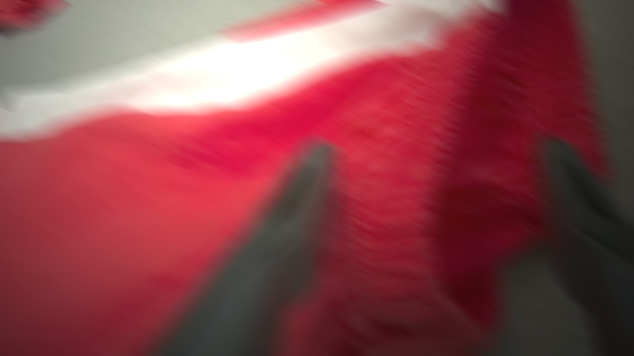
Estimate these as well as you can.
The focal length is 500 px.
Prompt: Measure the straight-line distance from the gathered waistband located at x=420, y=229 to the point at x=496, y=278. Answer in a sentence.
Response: The real-world distance between the gathered waistband located at x=420, y=229 and the point at x=496, y=278 is approximately 4.6 cm.

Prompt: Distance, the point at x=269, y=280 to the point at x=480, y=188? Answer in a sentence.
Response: The point at x=480, y=188 lies at a distance from the point at x=269, y=280 of about 7.3 cm.

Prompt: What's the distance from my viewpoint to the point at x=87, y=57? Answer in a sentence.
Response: The distance from the camera to the point at x=87, y=57 is 36.5 cm.

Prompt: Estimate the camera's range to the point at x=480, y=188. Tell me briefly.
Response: The point at x=480, y=188 is at a depth of 13.1 cm.

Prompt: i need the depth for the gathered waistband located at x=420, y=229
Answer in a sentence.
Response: The range from the camera to the gathered waistband located at x=420, y=229 is 10.0 cm.

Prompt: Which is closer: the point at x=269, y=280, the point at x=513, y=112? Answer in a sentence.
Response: Between the point at x=513, y=112 and the point at x=269, y=280, the nearer to the camera turns out to be the point at x=269, y=280.

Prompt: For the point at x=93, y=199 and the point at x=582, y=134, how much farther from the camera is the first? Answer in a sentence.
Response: Measured from the camera, the point at x=93, y=199 sits behind the point at x=582, y=134 by 10.7 cm.

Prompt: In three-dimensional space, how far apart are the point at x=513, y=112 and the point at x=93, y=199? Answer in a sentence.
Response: The estimated distance from the point at x=93, y=199 to the point at x=513, y=112 is 17.3 cm.

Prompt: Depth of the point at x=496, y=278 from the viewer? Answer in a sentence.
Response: The range from the camera to the point at x=496, y=278 is 13.3 cm.

